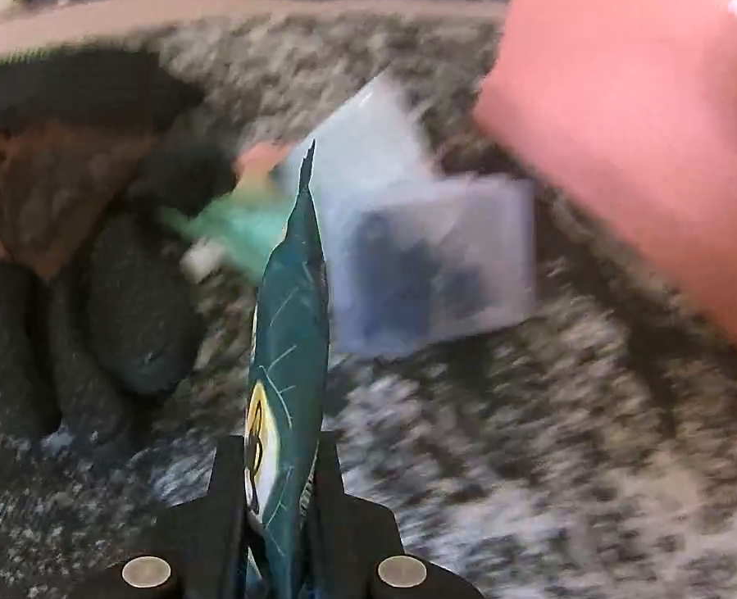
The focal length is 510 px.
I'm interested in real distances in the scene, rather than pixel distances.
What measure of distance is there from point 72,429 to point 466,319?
13.5 centimetres

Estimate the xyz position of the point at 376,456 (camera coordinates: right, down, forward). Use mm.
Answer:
(3, 47, 181)

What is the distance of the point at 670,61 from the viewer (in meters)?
0.247

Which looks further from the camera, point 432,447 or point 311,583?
point 432,447

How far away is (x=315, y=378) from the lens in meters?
0.097

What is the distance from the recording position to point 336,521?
0.091 m

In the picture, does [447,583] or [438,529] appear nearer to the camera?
[447,583]

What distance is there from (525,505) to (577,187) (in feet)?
0.652

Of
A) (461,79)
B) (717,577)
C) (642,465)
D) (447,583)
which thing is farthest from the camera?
(461,79)

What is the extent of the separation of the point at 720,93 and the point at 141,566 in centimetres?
28.2

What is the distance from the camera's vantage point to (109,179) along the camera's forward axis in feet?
0.661

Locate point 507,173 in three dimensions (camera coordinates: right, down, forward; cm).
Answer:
(7.8, -6.9, 32.7)

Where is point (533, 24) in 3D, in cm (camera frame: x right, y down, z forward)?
(9.5, -15.0, 30.4)

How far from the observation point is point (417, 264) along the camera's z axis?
20.2 centimetres

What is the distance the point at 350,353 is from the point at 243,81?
0.226 meters

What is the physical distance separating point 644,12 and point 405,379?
21.0cm

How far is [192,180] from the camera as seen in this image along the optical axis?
7.94 inches

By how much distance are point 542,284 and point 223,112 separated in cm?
19.8

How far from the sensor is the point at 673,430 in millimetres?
207

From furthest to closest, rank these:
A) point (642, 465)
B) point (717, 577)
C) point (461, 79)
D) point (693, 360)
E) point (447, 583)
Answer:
point (461, 79), point (693, 360), point (642, 465), point (717, 577), point (447, 583)

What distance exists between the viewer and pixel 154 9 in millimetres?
471

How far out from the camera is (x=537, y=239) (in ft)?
0.927

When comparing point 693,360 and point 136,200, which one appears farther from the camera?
point 693,360
